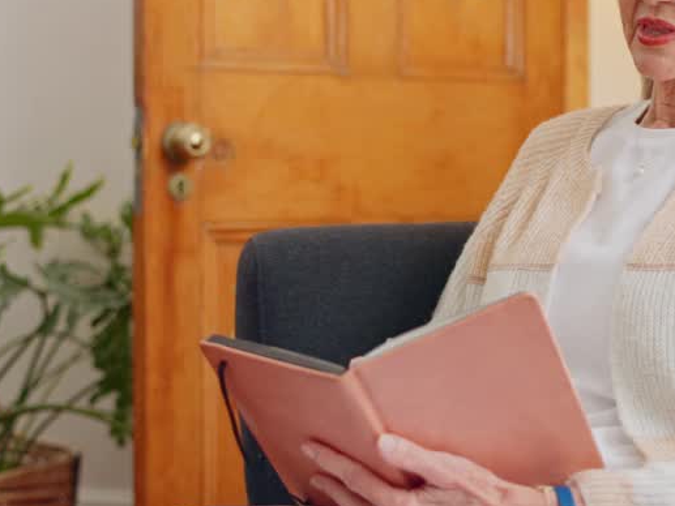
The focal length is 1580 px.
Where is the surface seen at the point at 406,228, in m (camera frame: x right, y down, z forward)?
(0.08, -0.03, 1.90)

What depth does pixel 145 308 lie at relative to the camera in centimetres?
263

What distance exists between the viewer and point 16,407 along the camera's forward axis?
295 centimetres

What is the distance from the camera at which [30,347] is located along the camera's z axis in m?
3.40

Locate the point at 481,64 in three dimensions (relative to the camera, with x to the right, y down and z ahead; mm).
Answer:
(262, -346, 2882)

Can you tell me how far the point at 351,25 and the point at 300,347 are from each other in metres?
1.11

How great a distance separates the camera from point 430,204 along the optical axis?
2828 millimetres

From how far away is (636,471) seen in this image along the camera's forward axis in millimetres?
1328

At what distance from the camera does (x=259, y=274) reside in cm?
182

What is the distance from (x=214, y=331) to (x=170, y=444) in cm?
20

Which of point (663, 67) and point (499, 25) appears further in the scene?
point (499, 25)

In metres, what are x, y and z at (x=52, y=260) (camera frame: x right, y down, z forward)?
(-0.53, 0.01, 3.07)

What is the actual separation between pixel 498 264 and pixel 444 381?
0.43 meters

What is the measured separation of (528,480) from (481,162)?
1.54 metres

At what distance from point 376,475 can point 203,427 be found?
1288 mm

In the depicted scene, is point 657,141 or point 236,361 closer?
point 236,361

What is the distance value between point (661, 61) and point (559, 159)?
0.21 meters

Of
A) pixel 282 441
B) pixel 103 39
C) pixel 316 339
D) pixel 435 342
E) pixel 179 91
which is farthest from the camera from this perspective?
pixel 103 39

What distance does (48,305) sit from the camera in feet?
11.1

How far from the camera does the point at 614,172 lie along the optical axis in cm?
169

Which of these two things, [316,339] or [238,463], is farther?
[238,463]

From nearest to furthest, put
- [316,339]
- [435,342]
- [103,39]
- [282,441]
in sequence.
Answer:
[435,342] < [282,441] < [316,339] < [103,39]

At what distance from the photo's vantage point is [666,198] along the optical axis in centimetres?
160
